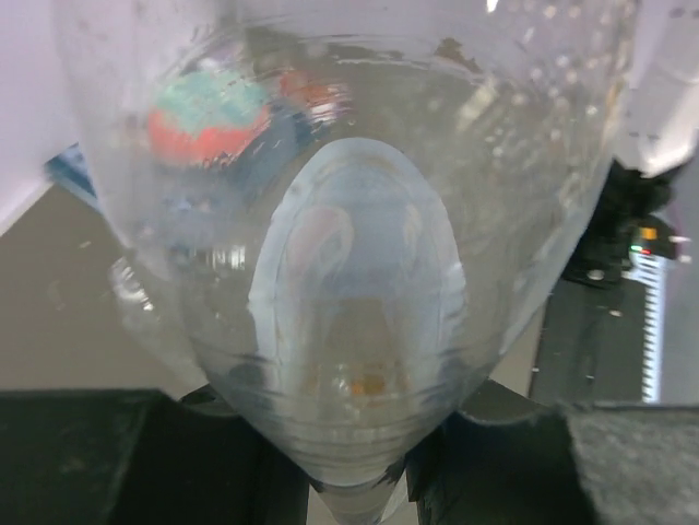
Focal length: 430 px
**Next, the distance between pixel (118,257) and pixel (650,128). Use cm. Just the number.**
61.7

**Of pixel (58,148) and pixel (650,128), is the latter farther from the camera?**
no

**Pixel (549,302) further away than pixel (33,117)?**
no

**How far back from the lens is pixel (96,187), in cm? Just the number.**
61.9

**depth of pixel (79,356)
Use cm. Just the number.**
48.8

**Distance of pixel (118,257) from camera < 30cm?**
no

